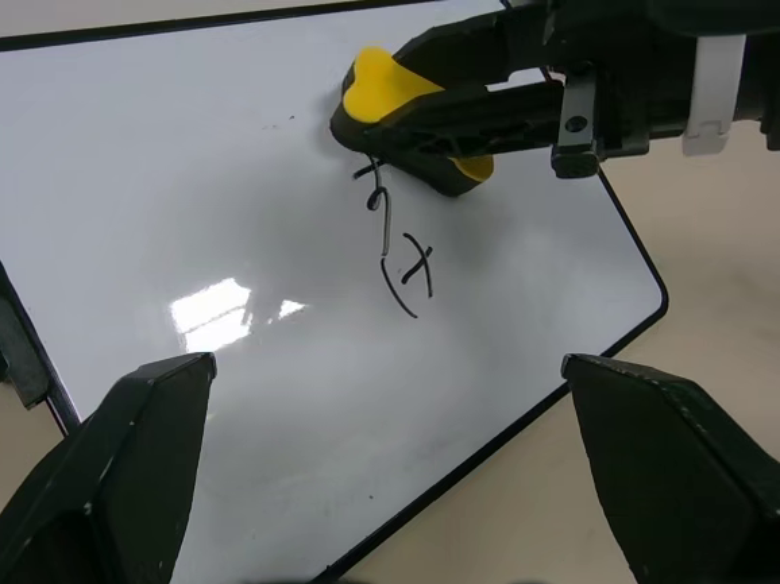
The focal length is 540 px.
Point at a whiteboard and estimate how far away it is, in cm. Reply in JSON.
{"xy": [186, 201], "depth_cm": 16.8}
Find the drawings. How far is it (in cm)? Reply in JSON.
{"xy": [421, 259], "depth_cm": 20.3}
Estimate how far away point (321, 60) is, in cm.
20.6
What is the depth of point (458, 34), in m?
0.178
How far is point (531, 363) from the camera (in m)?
0.215
